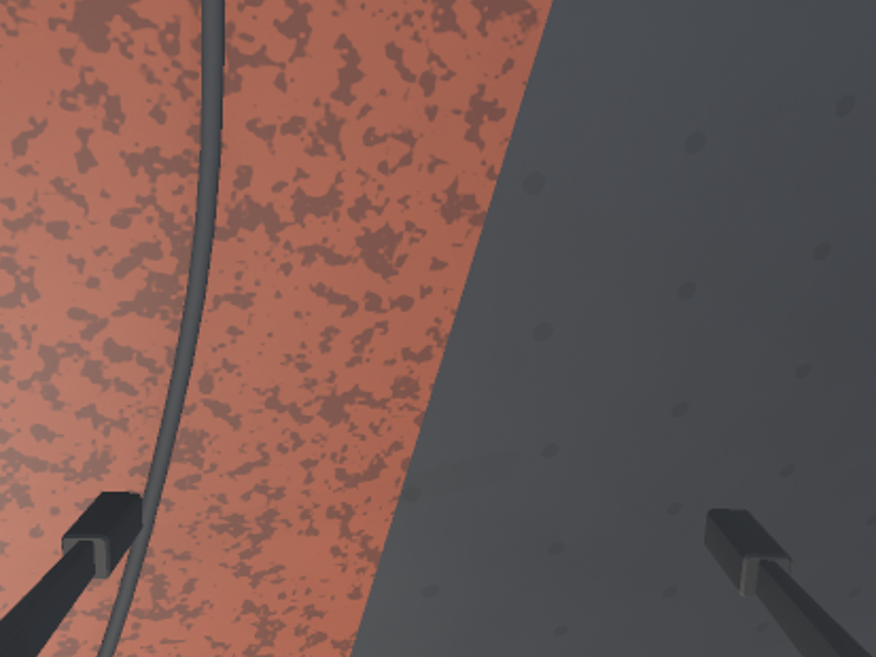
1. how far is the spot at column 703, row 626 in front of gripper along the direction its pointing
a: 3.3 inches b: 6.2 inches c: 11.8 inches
a
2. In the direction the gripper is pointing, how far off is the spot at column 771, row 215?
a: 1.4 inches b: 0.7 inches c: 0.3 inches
a
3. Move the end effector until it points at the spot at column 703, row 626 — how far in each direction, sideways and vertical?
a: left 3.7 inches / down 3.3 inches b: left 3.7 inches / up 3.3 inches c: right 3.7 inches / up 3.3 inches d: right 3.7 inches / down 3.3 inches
d
